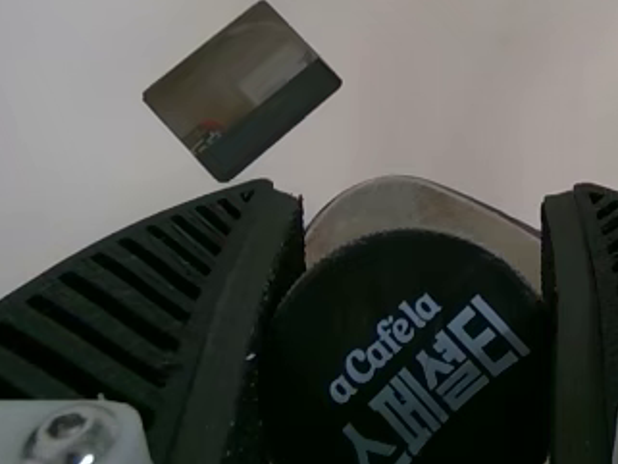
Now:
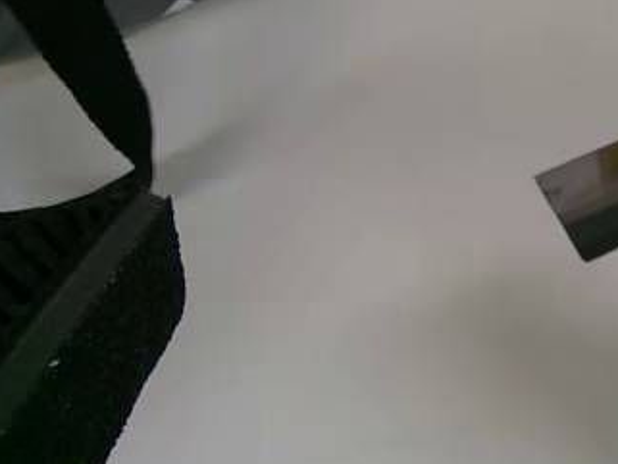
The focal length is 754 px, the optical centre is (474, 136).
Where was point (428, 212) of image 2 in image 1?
[21, 186]
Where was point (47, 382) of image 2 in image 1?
on the gripper
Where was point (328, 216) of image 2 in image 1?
out of view
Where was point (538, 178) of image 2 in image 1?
[146, 94]
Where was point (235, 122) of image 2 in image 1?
out of view
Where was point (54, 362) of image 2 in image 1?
on the gripper
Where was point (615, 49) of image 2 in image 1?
out of view
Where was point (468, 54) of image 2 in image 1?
out of view
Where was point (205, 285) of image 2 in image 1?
out of view
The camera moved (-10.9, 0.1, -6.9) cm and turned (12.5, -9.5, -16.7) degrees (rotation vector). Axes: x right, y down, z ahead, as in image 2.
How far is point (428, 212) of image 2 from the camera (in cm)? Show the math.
Match in image 1: (21, 186)
Lens distortion: small
Without the rotation = (21, 186) rotated by (-12.5, 9.5, 16.7) degrees = (151, 234)
Disparity in x = 151 - 428 = -277 px
Pixels from centre = 151 - 474 = -323 px
Depth = (focal length × move right - pixels from centre × move ahead) / disparity = (754 × (-10.9) - (-323) × (-6.9)) / (-277) = (-8218.6 - 2228.7) / (-277) = -10447.3 / (-277) = 37.7 cm
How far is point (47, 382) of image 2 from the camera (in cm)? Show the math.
Match in image 1: it moves with the camera, so can't triangulate
Depth by eye ≈ 7.9 cm
